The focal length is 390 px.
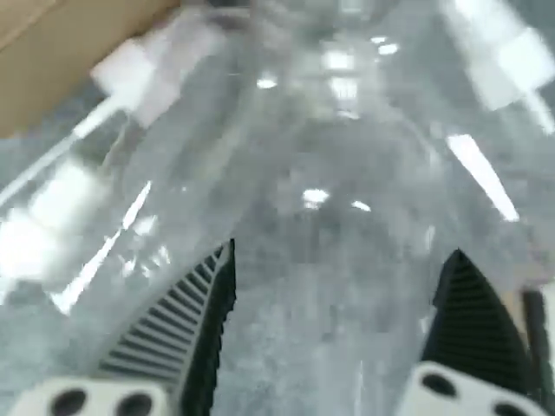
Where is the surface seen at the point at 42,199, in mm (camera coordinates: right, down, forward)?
(-84, -4, 140)

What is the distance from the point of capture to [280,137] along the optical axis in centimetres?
14.1

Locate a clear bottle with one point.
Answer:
[329, 172]

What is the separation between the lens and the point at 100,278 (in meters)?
0.144

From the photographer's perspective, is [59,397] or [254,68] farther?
[254,68]

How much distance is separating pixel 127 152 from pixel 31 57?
43 mm

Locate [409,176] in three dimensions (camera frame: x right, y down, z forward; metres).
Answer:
(0.049, -0.013, 0.146)

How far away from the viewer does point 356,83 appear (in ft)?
0.459

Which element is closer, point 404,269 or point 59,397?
point 59,397

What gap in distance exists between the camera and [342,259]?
5.88 inches

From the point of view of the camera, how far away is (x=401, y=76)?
14.0cm

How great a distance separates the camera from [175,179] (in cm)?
14.0

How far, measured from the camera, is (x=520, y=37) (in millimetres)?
140

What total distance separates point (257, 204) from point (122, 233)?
5.0cm

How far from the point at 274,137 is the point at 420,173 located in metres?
0.056

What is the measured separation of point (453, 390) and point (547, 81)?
12.7 cm

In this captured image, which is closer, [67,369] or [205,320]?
[205,320]

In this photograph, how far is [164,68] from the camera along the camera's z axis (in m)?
0.133
